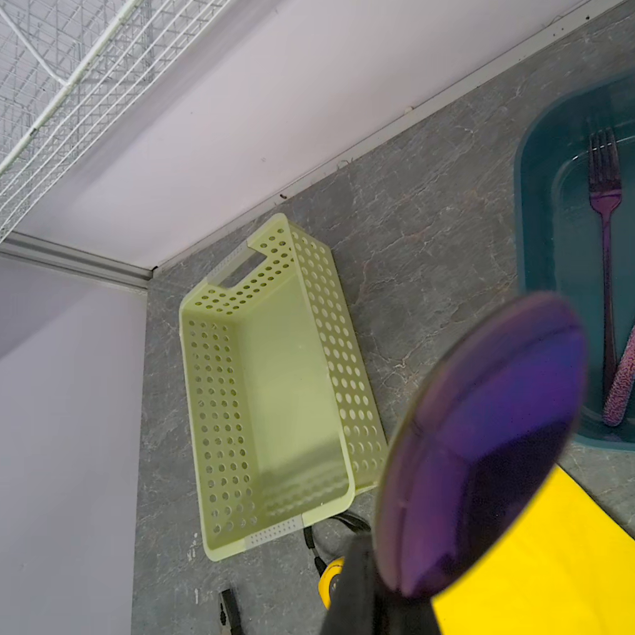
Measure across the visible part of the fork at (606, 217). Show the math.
Actual size ≈ 18.6 cm
Opposite edges: (602, 130), (615, 374)
Apparent size = √((615 - 602)² + (374 - 130)²) = 244 px
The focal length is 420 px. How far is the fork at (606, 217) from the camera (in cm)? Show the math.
Distance from the camera = focal length · actual size / apparent size = 420 · 18.6 / 244 = 32.0 cm
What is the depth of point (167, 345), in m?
0.709
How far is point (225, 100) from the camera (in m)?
0.480
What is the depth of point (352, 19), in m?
0.407
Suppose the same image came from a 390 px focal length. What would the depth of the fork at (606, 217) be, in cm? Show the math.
Distance from the camera = focal length · actual size / apparent size = 390 · 18.6 / 244 = 29.7 cm
